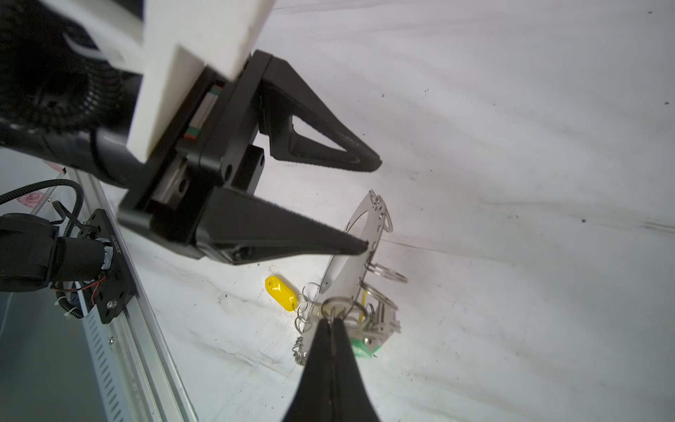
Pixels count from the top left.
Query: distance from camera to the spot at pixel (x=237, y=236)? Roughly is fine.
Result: approximately 4 inches
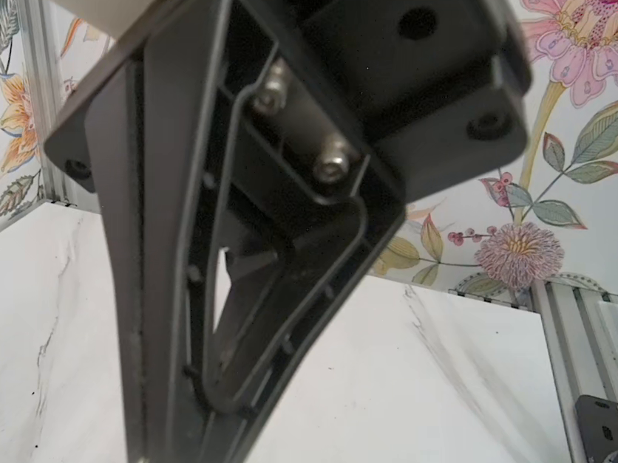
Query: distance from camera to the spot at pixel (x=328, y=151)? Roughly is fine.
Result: approximately 4 inches
